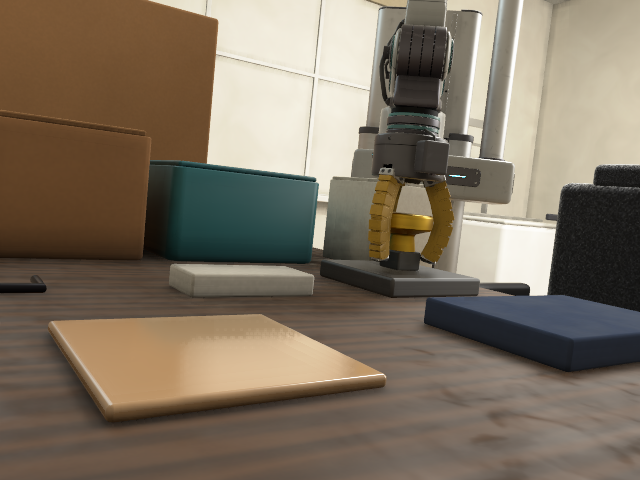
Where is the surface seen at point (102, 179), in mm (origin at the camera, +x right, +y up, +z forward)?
(-251, 70, 667)

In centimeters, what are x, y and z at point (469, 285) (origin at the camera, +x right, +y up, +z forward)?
(17.6, -5.3, 67.9)

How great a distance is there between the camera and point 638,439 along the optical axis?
27.9cm

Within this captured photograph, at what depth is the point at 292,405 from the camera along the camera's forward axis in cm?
27.8

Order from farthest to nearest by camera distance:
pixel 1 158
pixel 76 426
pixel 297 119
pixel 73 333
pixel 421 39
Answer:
pixel 297 119
pixel 421 39
pixel 1 158
pixel 73 333
pixel 76 426

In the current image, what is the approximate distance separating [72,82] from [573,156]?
4.377 meters

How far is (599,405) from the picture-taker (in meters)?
0.325

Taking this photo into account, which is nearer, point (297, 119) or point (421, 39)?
point (421, 39)

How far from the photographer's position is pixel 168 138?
1294 mm

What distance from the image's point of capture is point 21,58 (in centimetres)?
111.8

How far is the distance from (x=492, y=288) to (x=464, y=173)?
42.05 inches

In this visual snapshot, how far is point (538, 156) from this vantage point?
4975 mm

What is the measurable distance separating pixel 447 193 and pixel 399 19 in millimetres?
819

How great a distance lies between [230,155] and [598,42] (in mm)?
3132

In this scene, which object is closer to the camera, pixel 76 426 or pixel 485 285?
pixel 76 426

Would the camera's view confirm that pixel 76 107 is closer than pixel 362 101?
Yes

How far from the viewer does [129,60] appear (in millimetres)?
1228

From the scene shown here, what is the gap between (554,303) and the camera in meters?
0.541

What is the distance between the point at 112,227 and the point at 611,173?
71.44 inches

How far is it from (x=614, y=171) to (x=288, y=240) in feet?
5.191

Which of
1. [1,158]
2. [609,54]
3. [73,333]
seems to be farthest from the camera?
[609,54]

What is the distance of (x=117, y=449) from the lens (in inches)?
8.47

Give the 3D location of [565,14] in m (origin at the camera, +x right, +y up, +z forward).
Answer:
(2.044, 1.878, 4.815)
